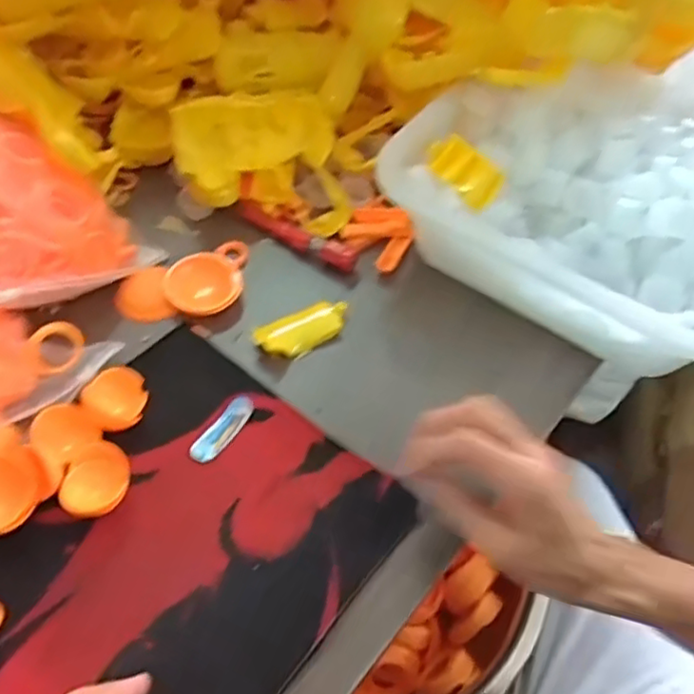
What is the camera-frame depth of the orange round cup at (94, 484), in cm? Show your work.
Edge pixels: (94, 442), (94, 518)
True size across the view ≈ 4.7 cm
Apparent size = 518 - 442 = 76 px
Focal length ≈ 650 px
Distance = focal length * true size / apparent size = 650 * 4.7 / 76 = 40.2 cm
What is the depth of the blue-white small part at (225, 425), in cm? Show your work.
Edge pixels: (251, 399), (195, 461)
True size across the view ≈ 5.8 cm
Apparent size = sqrt((251 - 195)^2 + (461 - 399)^2) = 84 px
Distance = focal length * true size / apparent size = 650 * 5.8 / 84 = 44.9 cm
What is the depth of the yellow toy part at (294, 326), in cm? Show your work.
Edge pixels: (253, 343), (347, 304)
True size across the view ≈ 7.8 cm
Apparent size = sqrt((347 - 253)^2 + (343 - 304)^2) = 102 px
Distance = focal length * true size / apparent size = 650 * 7.8 / 102 = 49.7 cm
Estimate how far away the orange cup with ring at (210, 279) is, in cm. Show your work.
Edge pixels: (162, 280), (243, 280)
True size across the view ≈ 6.4 cm
Apparent size = 243 - 162 = 81 px
Distance = focal length * true size / apparent size = 650 * 6.4 / 81 = 51.4 cm
